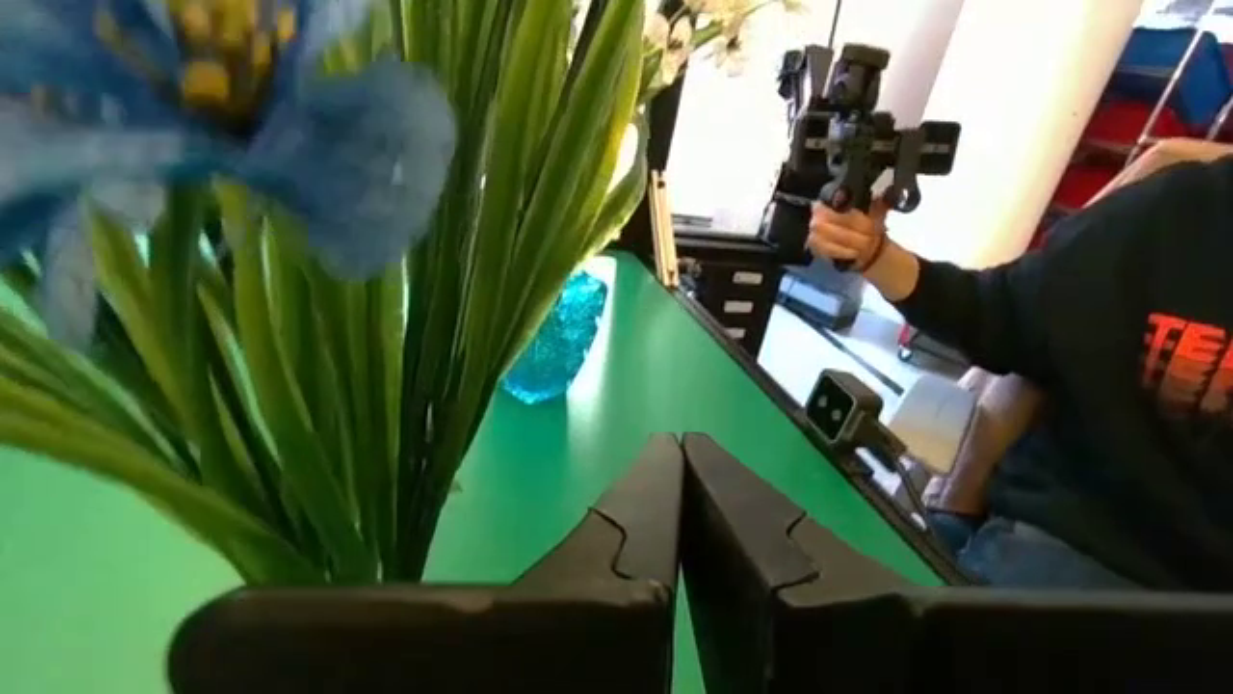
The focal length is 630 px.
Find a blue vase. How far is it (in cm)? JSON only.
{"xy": [546, 369], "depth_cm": 47.0}
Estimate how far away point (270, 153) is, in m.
0.072
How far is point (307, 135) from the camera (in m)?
0.073
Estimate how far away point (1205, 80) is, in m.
2.640
